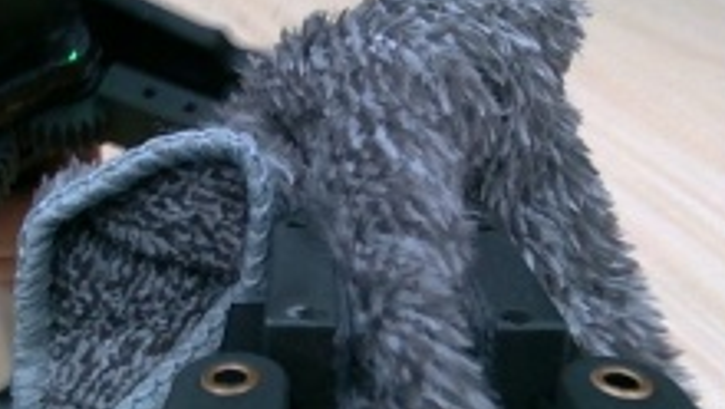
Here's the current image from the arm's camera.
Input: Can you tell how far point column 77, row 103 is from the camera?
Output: about 163 mm
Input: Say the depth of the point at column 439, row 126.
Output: about 93 mm
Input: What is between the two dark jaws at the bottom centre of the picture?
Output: fuzzy grey fabric
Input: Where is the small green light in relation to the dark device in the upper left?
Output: The small green light is on the dark device.
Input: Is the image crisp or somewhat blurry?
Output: somewhat blurry
